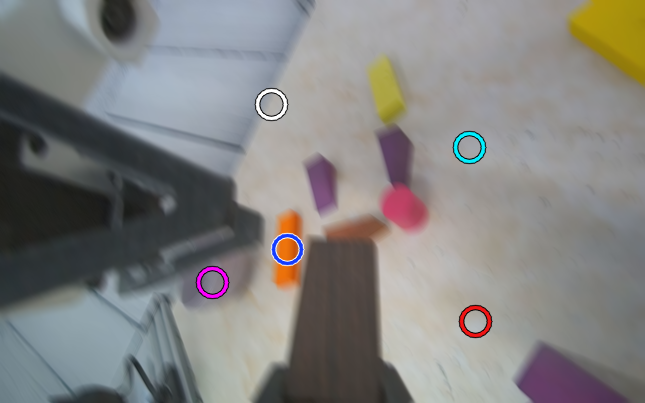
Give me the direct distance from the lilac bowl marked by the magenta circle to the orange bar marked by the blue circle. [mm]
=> The real-world distance between the lilac bowl marked by the magenta circle and the orange bar marked by the blue circle is approximately 100 millimetres.
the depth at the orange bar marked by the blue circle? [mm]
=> Relative to the camera, the orange bar marked by the blue circle sits at a depth of 336 millimetres.
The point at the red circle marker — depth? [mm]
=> In this image, the depth of the point at the red circle marker is roughly 179 millimetres.
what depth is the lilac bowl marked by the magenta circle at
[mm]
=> In camera coordinates, the lilac bowl marked by the magenta circle has a depth of 338 millimetres.
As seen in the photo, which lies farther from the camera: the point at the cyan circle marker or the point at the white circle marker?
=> Looking at the point at the cyan circle marker and the point at the white circle marker, the one further back is the point at the white circle marker.
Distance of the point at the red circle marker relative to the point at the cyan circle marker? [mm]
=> The 3D distance between the point at the cyan circle marker and the point at the red circle marker comes to 133 millimetres.
